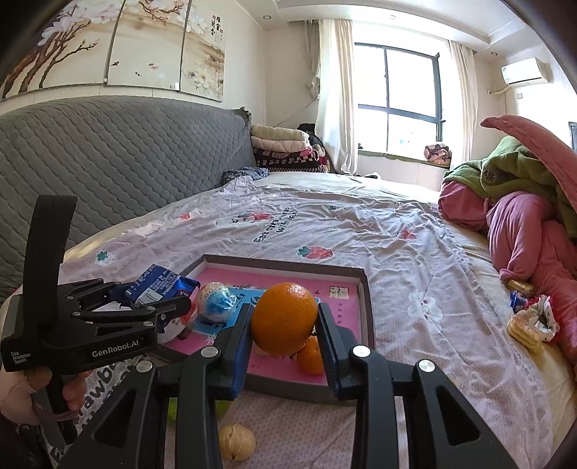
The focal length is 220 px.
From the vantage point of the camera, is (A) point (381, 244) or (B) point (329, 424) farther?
(A) point (381, 244)

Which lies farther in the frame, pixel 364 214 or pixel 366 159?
pixel 366 159

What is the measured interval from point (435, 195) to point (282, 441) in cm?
144.4

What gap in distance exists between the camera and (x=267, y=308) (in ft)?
0.33

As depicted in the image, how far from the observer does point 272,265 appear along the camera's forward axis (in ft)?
1.28

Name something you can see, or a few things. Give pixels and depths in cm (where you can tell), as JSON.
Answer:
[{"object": "large orange", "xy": [284, 318], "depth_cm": 9.5}, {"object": "walnut", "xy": [236, 442]}]

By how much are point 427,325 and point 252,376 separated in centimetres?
24.4

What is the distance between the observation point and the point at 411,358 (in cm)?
21.2

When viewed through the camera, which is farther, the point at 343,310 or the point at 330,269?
the point at 330,269

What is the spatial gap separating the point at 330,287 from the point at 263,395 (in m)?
0.21

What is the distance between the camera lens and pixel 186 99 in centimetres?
117.3

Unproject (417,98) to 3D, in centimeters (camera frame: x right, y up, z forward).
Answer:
(201.9, 237.4, 233.2)

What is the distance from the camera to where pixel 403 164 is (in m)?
2.37

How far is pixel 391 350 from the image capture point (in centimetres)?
22.9

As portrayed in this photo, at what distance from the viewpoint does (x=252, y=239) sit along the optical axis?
540 mm

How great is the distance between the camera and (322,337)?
0.09 meters

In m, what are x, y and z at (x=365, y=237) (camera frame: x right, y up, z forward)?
(0.201, 0.039, 0.540)

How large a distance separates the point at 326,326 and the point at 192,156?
4.122ft
